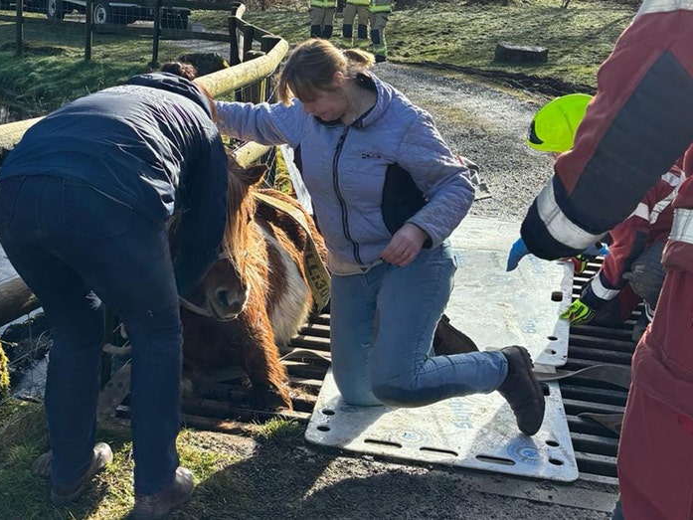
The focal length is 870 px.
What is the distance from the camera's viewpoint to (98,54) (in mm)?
14717

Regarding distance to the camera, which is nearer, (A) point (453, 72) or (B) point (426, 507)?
(B) point (426, 507)

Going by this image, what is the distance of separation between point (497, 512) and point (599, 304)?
203 cm

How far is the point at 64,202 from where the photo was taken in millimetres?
2349

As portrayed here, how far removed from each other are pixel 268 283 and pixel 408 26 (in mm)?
14744

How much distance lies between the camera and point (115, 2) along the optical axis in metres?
13.7

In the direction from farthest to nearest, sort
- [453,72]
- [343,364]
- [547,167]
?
[453,72] → [547,167] → [343,364]

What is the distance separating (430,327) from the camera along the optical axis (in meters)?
3.32

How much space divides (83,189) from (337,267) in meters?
1.32

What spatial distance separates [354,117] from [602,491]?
5.42 feet

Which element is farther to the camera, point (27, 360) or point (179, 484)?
point (27, 360)

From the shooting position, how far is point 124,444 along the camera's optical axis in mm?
3323

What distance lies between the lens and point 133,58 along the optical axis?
1429cm

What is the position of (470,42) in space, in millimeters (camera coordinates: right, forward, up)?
(2263, 15918, 3970)

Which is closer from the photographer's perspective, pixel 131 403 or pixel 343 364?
pixel 131 403

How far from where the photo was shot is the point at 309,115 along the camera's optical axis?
3.34m

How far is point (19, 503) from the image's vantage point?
2.89 meters

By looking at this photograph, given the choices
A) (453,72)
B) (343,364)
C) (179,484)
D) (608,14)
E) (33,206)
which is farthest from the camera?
(608,14)

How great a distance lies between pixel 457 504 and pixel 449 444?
14.5 inches

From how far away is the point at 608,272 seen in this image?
183 inches

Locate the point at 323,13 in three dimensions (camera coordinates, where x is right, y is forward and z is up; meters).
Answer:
(-0.39, 14.68, 4.17)

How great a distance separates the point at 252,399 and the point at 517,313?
1629 mm

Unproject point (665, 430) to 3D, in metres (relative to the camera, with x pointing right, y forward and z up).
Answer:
(0.65, 1.81, -0.35)
